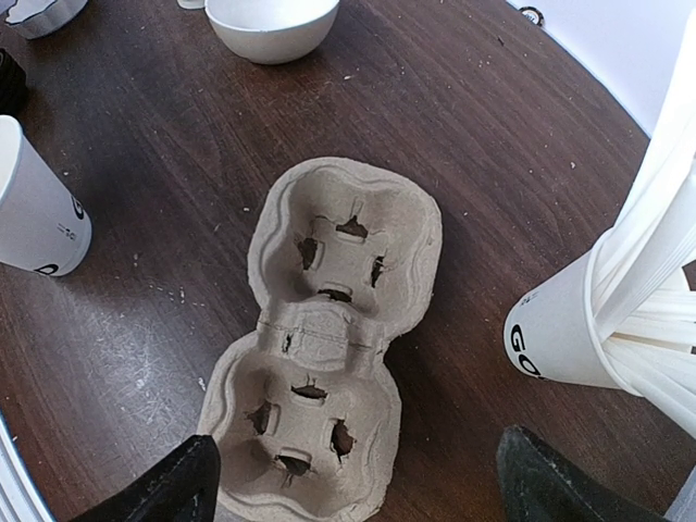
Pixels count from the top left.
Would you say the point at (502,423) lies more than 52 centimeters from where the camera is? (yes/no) No.
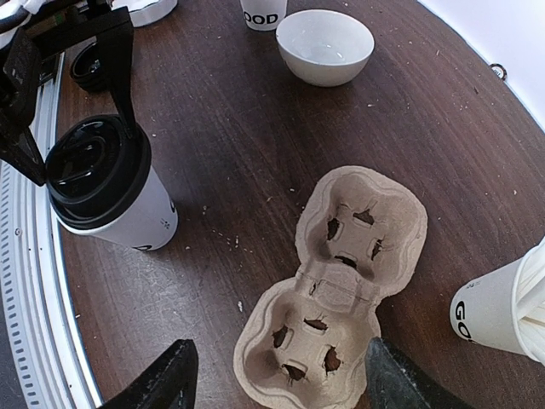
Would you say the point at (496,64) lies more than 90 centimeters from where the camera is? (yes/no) No.
